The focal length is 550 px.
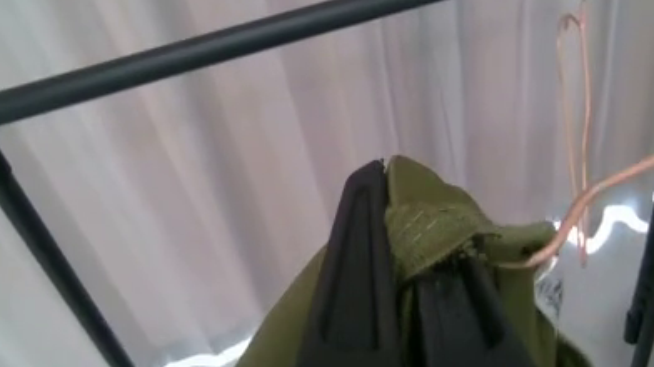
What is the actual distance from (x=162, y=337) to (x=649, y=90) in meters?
1.44

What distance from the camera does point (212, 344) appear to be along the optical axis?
152.2 cm

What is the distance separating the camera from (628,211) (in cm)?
158.8

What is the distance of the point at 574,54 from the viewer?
1217 mm

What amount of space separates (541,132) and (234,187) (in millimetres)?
774

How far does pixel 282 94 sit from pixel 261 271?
1.661 feet

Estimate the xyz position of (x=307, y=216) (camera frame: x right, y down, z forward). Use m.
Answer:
(-0.047, 0.084, 1.362)

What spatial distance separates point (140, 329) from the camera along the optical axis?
1432 millimetres

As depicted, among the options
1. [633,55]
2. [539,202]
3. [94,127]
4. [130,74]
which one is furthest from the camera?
[539,202]

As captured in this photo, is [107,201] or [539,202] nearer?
[107,201]

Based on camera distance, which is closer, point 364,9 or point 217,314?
point 364,9

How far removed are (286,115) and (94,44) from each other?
15.97 inches

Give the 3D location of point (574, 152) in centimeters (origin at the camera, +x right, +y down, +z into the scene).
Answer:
(66.3, -8.1, 142.1)

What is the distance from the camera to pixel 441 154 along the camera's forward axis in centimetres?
131.8

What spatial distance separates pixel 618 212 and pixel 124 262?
54.95 inches

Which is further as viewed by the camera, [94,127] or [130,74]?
[94,127]

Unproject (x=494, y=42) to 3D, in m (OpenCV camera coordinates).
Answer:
(0.362, -0.303, 1.157)

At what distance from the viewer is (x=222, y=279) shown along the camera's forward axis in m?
1.40

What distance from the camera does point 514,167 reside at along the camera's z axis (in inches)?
55.43

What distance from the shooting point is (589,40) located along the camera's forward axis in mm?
1202

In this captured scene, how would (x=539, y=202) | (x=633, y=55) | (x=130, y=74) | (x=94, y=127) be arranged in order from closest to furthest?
1. (x=130, y=74)
2. (x=94, y=127)
3. (x=633, y=55)
4. (x=539, y=202)

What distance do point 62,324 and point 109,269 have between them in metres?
0.18

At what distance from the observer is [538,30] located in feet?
3.84
